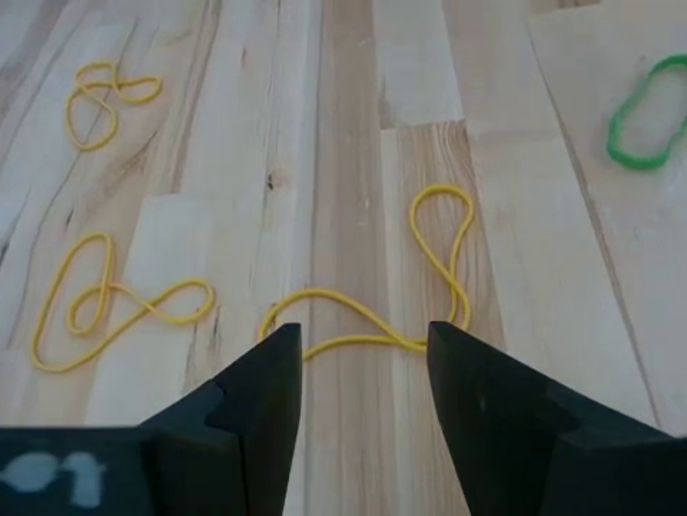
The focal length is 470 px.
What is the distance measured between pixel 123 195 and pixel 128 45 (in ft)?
0.50

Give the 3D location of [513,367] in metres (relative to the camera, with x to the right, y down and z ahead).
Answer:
(0.030, 0.019, 0.082)

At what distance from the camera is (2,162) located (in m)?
0.29

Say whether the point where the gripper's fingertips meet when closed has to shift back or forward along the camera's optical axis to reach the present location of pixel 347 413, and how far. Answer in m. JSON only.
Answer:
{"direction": "forward", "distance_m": 0.066}

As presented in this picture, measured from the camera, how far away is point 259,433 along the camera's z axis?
0.06 meters

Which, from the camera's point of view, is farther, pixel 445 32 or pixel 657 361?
pixel 445 32

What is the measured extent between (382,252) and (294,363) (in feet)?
0.42

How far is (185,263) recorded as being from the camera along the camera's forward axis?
225mm

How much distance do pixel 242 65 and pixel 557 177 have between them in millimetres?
205

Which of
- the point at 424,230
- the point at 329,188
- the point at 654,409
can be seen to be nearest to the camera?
the point at 654,409

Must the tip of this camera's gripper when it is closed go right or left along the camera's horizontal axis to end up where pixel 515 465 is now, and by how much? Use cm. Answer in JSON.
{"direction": "right", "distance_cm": 1.9}

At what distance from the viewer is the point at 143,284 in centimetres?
22.2

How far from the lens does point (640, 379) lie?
165 mm

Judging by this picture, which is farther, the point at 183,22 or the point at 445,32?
the point at 183,22

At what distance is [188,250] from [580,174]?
0.19 metres

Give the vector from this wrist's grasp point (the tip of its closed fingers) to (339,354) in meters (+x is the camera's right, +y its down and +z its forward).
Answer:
(-0.008, 0.019, 0.078)

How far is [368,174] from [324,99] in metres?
0.07

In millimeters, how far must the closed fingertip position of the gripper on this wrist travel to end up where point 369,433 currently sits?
75

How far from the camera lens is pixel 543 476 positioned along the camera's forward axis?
62 millimetres

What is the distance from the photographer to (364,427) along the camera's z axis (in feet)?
0.56

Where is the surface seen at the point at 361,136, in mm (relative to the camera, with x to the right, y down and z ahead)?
(9, -65, 249)

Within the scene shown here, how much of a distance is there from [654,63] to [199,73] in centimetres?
26.3

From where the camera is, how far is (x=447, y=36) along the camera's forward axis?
28.2cm

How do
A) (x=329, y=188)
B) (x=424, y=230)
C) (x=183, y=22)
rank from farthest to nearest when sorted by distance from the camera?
(x=183, y=22) > (x=329, y=188) > (x=424, y=230)

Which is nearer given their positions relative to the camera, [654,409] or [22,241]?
[654,409]

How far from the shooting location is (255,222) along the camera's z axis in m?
0.23

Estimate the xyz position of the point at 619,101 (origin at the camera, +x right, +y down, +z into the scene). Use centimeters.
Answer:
(13.6, -7.7, 23.3)
